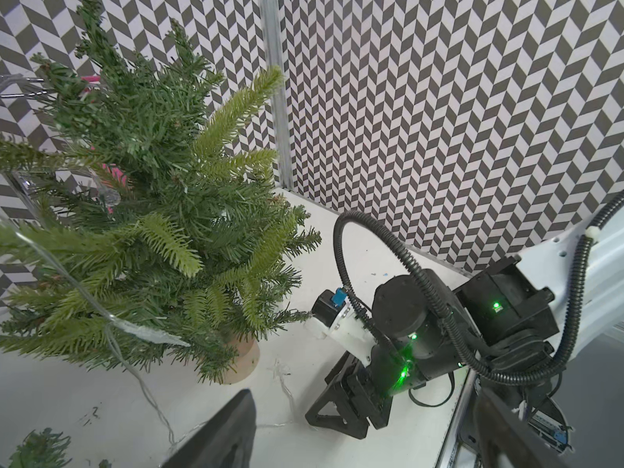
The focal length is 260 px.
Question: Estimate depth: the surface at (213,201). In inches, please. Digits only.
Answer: 9.4

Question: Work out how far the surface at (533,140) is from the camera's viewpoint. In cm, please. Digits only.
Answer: 44.2

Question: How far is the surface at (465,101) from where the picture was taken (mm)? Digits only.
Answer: 487

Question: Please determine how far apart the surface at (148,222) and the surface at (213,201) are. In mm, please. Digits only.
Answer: 53

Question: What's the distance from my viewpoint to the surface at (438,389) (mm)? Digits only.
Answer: 390

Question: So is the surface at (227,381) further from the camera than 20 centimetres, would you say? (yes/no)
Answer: yes

